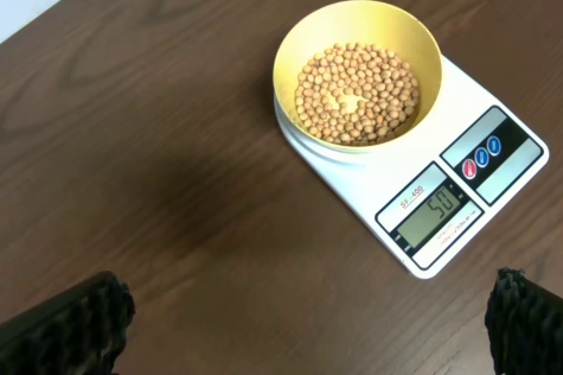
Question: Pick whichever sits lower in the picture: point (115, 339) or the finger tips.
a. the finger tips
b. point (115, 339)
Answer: b. point (115, 339)

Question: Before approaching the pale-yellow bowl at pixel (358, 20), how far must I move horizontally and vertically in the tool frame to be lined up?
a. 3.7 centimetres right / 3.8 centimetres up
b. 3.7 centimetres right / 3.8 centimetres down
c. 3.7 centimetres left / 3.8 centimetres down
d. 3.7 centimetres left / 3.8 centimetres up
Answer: a. 3.7 centimetres right / 3.8 centimetres up

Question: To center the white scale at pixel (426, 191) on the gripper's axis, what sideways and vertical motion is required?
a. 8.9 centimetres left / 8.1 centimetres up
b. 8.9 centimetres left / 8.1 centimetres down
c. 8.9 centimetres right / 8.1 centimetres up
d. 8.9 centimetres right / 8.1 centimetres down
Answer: d. 8.9 centimetres right / 8.1 centimetres down

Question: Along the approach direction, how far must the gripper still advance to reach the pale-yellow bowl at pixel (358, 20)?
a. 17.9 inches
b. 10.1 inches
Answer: b. 10.1 inches

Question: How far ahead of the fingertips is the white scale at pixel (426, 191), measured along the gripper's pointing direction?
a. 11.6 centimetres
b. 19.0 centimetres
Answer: b. 19.0 centimetres

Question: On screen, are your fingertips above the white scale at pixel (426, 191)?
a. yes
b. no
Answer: b. no

